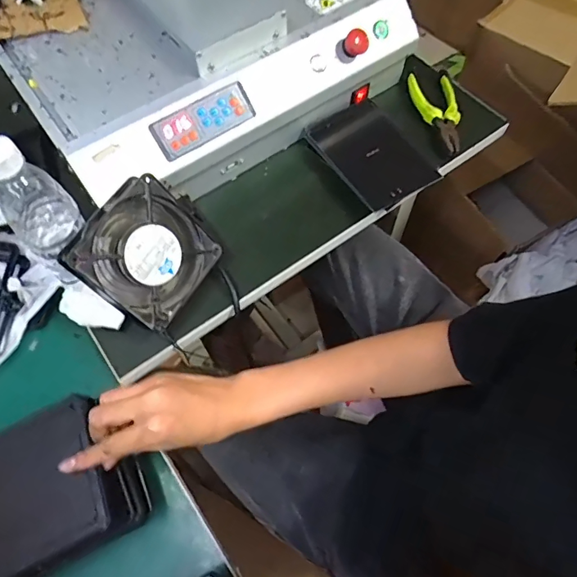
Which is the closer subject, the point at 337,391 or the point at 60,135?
the point at 337,391

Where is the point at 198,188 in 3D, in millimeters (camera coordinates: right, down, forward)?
(-111, -124, 549)

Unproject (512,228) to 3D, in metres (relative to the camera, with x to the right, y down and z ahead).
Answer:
(0.544, -0.147, 1.079)

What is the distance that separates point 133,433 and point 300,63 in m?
0.451

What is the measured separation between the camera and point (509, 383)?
0.353 metres

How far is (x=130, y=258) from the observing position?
434 millimetres

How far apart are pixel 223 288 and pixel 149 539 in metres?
0.254

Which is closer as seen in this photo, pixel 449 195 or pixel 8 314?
pixel 8 314

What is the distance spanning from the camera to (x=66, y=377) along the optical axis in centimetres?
49.4

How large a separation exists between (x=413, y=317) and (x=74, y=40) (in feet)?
1.792

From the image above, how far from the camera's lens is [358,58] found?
21.21 inches

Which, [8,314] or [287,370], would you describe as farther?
[8,314]

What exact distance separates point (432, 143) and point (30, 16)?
520 mm

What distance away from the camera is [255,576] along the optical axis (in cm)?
80.4

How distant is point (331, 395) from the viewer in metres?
0.405

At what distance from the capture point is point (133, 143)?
468 millimetres

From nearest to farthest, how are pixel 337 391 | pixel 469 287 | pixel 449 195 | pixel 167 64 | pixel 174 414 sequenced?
1. pixel 174 414
2. pixel 337 391
3. pixel 167 64
4. pixel 449 195
5. pixel 469 287

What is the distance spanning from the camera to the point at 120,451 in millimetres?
354

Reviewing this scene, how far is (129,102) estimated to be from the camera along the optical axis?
480 millimetres

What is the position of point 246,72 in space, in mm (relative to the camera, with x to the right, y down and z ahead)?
(-49, -251, 515)

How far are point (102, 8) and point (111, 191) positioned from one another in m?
0.267

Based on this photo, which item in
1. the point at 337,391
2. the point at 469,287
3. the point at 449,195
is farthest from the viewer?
the point at 469,287

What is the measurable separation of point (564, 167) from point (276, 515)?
91.0 centimetres
